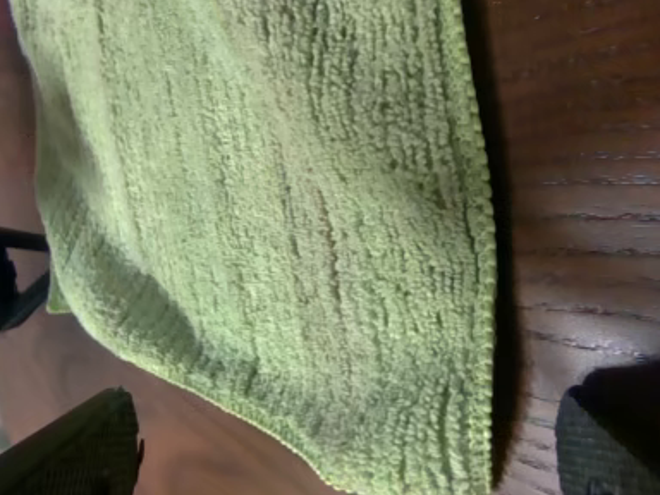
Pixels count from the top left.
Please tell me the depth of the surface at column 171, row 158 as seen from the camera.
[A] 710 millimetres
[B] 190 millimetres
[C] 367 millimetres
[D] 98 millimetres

[B]

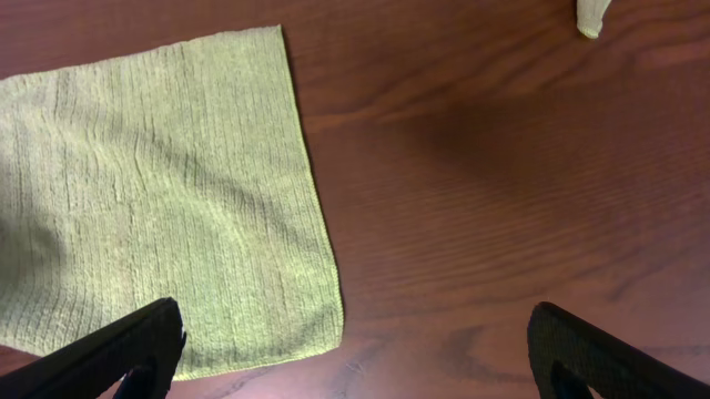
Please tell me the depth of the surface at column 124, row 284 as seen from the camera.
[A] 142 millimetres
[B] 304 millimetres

[B]

